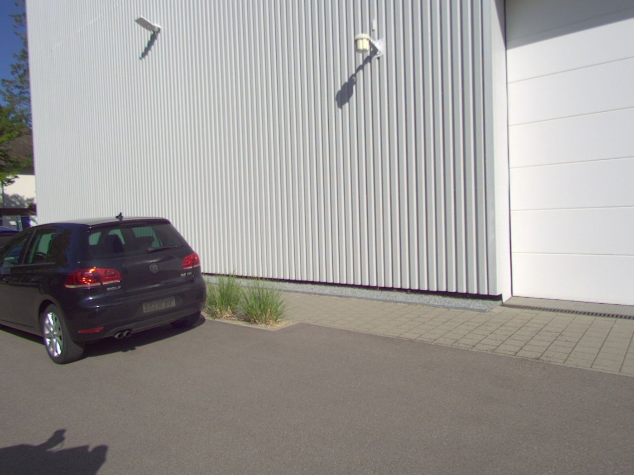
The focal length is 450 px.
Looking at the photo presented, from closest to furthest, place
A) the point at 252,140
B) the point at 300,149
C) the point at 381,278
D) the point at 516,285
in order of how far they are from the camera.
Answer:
the point at 516,285
the point at 381,278
the point at 300,149
the point at 252,140

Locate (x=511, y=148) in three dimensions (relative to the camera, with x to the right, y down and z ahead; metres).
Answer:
(2.81, -1.26, 6.66)

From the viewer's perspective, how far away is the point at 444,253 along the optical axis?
6.74 meters

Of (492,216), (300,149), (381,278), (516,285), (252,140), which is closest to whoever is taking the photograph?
(492,216)

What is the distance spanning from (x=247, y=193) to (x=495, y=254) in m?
4.96

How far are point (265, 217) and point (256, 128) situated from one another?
5.75ft

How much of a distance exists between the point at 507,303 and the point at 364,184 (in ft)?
9.09

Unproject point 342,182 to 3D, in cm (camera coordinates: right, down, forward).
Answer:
(43, -92, 776)

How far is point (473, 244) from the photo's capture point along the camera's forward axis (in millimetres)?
6476

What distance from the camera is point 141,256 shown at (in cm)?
467

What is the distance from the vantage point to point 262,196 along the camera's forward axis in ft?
29.4

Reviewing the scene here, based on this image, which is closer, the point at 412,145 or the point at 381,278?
the point at 412,145

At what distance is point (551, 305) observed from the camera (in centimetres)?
654

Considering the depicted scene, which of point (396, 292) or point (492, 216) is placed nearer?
point (492, 216)

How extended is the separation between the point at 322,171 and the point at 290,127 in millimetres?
1132

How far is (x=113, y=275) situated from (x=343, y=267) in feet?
13.8

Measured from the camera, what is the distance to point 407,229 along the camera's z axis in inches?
279

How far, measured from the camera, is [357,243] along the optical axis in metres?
7.68

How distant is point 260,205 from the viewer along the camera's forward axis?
355 inches

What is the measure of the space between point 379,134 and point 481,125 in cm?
160

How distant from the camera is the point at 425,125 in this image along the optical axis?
6825 millimetres

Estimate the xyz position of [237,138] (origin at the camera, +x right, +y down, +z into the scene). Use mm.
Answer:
(-1644, -2011, 9304)
